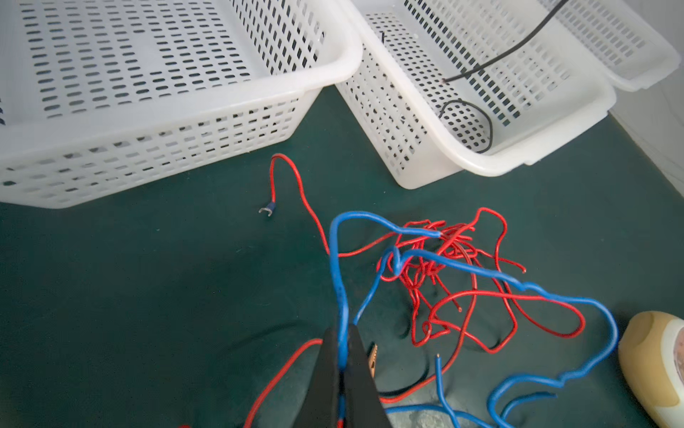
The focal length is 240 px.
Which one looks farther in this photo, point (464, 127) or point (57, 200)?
point (464, 127)

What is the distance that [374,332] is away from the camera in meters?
0.20

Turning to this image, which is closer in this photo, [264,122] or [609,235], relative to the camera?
[264,122]

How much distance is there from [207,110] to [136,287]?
0.439ft

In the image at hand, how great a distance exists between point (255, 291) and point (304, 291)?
0.123ft

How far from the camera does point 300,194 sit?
0.23m

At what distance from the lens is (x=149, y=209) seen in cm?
18.9

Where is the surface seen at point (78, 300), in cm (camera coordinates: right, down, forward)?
(-17.0, 5.8, 15.7)

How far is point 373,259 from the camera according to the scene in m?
0.22

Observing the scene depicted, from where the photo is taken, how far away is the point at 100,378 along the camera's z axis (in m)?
0.14

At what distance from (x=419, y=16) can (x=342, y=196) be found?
12.80 inches

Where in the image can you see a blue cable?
(335, 259)

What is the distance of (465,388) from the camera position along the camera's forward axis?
19.6cm

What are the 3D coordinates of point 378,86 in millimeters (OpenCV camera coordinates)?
(34, -94, 201)

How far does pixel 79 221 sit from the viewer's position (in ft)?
0.57

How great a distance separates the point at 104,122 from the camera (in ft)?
0.33

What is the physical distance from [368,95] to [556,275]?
0.905 ft

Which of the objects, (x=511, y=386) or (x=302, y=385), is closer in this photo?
(x=302, y=385)

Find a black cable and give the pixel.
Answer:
[491,131]
